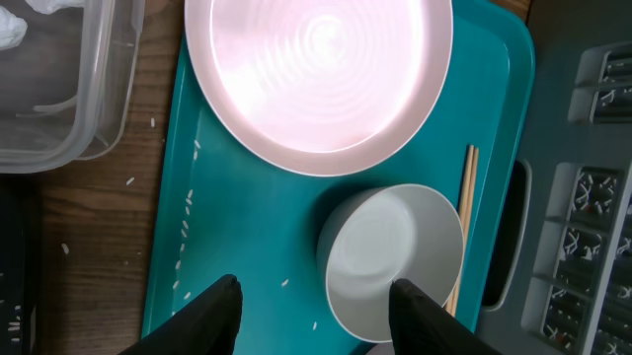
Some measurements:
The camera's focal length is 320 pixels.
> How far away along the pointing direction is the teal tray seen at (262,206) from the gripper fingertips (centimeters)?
13.2 cm
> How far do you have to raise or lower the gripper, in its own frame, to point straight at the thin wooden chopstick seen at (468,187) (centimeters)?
Down: 7.0 cm
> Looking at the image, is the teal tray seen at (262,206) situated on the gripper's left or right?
Left
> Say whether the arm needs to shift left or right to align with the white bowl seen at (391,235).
Right
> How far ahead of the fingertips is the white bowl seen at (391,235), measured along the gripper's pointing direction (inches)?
6.1 in
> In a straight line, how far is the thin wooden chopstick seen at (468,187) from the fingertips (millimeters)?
255 mm
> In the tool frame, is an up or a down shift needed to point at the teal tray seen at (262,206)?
Down
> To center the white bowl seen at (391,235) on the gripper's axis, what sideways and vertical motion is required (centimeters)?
Right: 6.4 cm, down: 9.3 cm
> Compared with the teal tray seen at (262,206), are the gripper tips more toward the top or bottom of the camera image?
Bottom
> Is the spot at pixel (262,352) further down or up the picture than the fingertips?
Down
